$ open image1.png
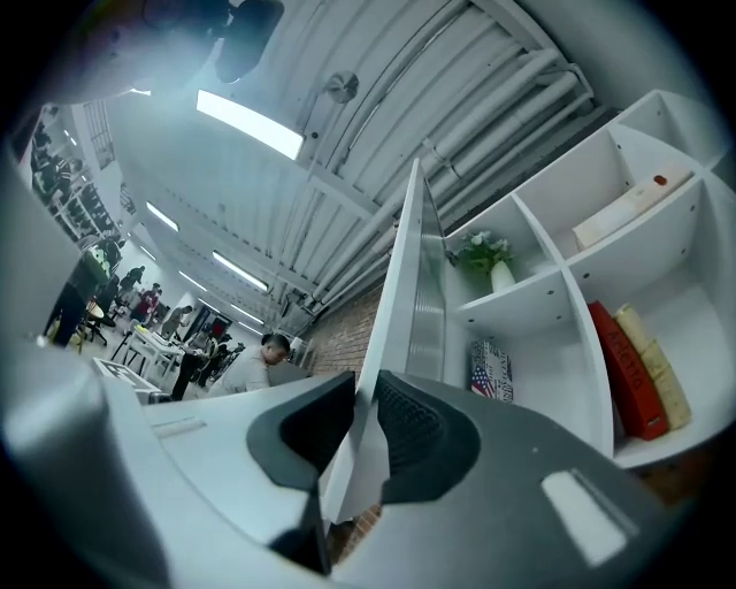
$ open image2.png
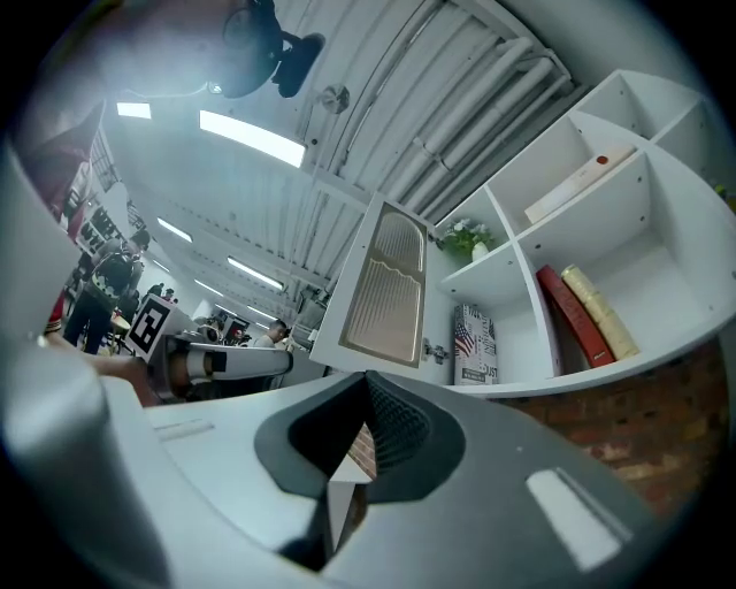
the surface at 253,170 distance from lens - 1.60 m
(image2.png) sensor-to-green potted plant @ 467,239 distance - 0.60 m
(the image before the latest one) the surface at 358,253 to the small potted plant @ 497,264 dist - 1.40 m
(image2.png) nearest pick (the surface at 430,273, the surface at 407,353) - The surface at 407,353
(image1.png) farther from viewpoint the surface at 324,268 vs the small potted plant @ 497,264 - The surface at 324,268
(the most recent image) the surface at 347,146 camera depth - 1.30 m
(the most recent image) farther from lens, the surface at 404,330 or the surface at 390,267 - The surface at 390,267
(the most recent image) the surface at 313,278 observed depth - 3.21 m
